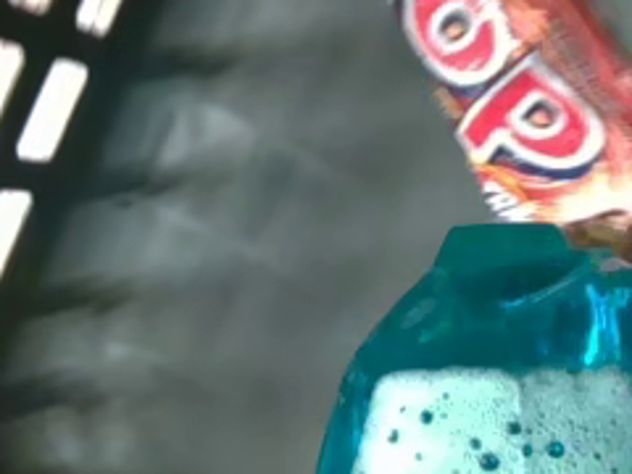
What depth would a depth sensor at the camera report for the bottle at pixel [520, 430]? Give it in centimeters. No need to be exact. 8
I need the actual distance from the spot at [175, 77] to the bar at pixel [506, 106], not the on-screen one. Give it in centimeters. No need to be exact. 9
Who's closer to the camera, the spot at [467, 206] or the spot at [448, 422]? spot at [448, 422]
From the camera, how far is the bar at pixel [506, 106]? Give it in centimeters. No need to be exact. 21
How far is the spot at [98, 430] from where the picture was taken? Give it in centimeters. No need to be exact. 26
Please verify whether the lens is less than 19 cm from the spot at [185, 438]. (Y/N) N
What's the camera's distance to the spot at [414, 454]? Give it in centimeters. No need to be exact. 8
Estimate the real-world distance between the spot at [467, 206] and the bottle at pixel [520, 430]. Give it in centimeters. No need to be exact. 15
